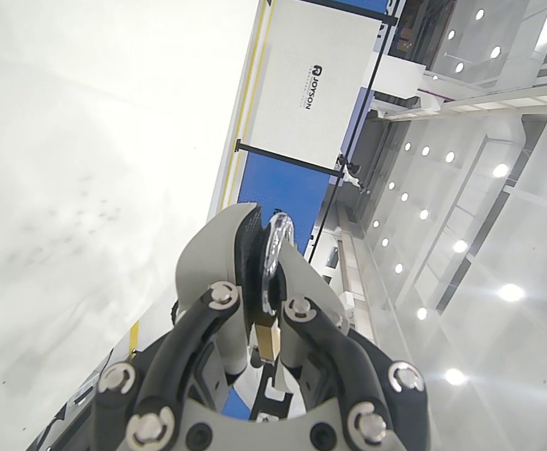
Question: Is the spot at column 364, row 70 farther from the camera than the spot at column 450, row 142, or is it the other way around?
Answer: It's the spot at column 450, row 142.

Question: distance from the spot at column 332, row 61 to the spot at column 494, row 164 in feet? Round it.
Answer: Looks like 24 feet.

Question: Next: the spot at column 494, row 164 or the spot at column 332, row 146, which is closer to the camera?
Answer: The spot at column 332, row 146 sits closer.

Question: Tell me the distance between the camera and the spot at column 264, row 13. Measure in feet. Round it.
Answer: That's 9 feet.

Question: Between the spot at column 450, row 142 and the spot at column 332, row 146, what's the distance in feet? Round it.
Answer: Just about 28 feet.

Question: What is the depth value of the spot at column 322, row 139 in feet? Round it.
Answer: 10 feet, roughly.

Question: i need the depth for the spot at column 332, row 61
Measure in feet. Round it.
Answer: Maybe 9 feet.

Question: If I drew a straight line from the spot at column 264, row 13 to the spot at column 322, row 139, how long would it be in feet? Round it.
Answer: Estimated: 4 feet.

